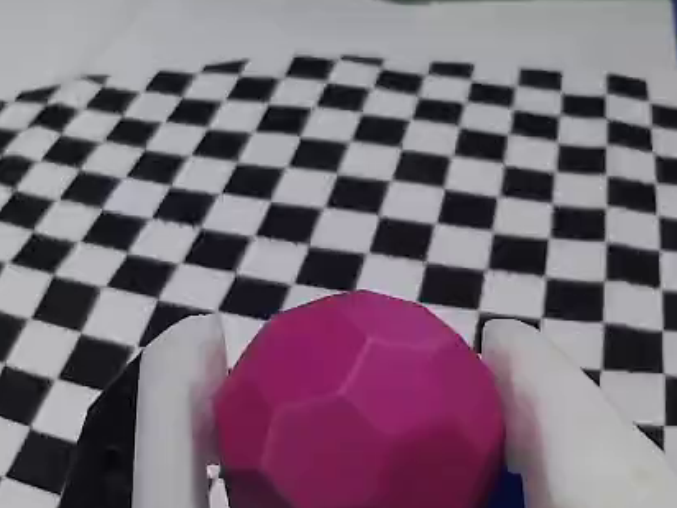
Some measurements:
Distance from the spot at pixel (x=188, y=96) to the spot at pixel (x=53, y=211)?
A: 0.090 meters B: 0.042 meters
A
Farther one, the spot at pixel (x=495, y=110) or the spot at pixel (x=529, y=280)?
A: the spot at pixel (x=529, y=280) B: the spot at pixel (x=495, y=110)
B
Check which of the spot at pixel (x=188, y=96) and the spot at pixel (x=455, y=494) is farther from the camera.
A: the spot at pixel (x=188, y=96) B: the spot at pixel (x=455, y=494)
A
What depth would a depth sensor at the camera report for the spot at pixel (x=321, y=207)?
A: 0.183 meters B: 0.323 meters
B
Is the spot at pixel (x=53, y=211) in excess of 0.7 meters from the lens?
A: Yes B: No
B
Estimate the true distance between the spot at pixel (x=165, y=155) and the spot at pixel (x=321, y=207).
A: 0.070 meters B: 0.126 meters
A
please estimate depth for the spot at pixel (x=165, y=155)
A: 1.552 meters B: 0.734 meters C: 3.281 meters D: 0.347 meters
D
